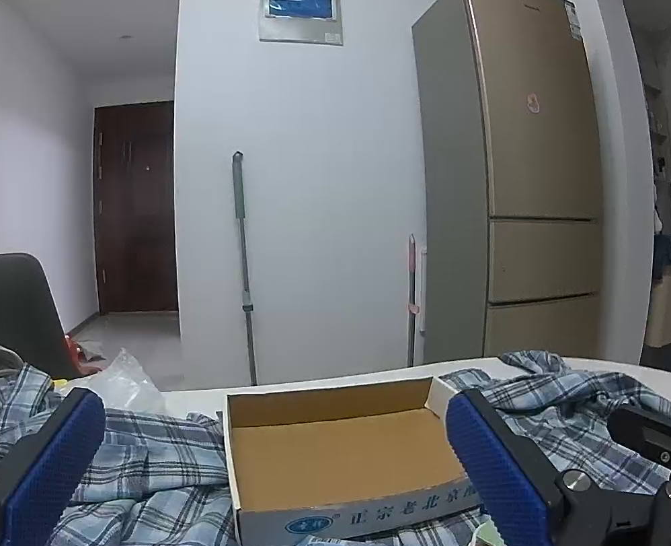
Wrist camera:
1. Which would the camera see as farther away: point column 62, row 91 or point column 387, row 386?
point column 62, row 91
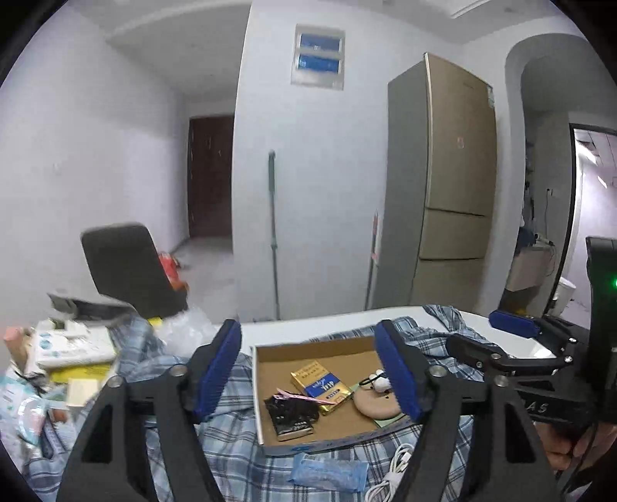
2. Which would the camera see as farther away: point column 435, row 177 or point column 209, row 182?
point column 209, row 182
